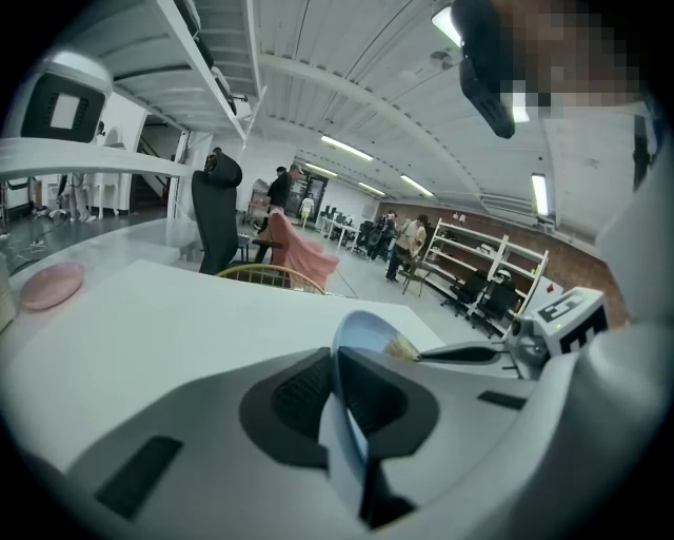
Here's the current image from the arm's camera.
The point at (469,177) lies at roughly 263.0 cm from the camera.
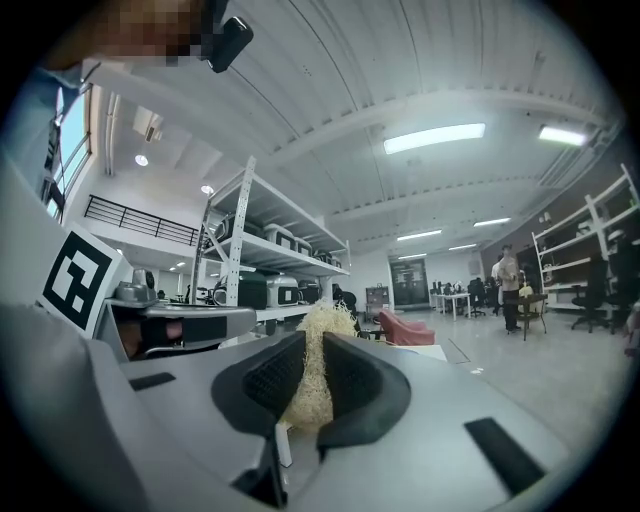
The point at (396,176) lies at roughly 220.7 cm from the camera.
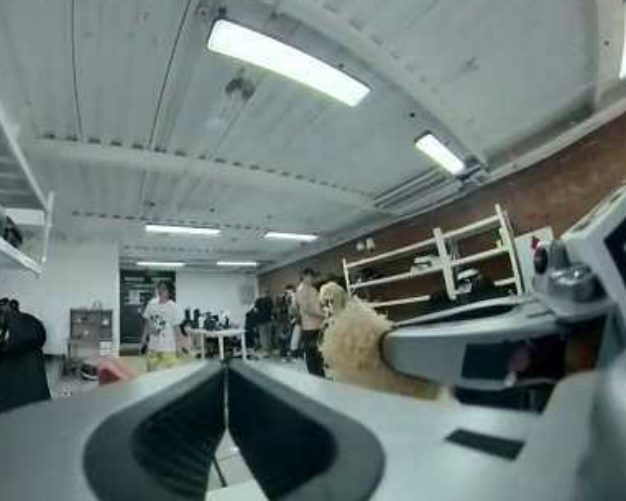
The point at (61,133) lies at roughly 143.7 cm from the camera.
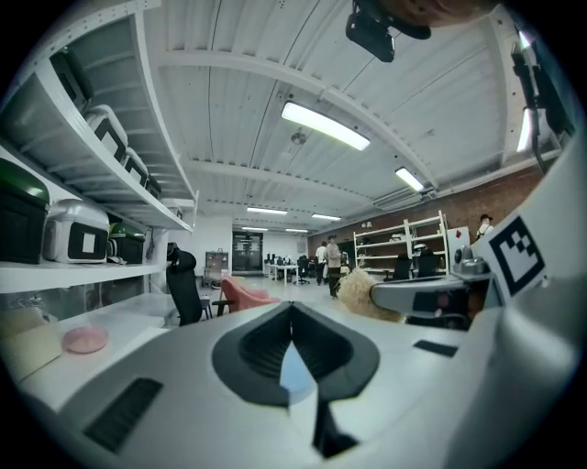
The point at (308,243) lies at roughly 637.0 cm from the camera.
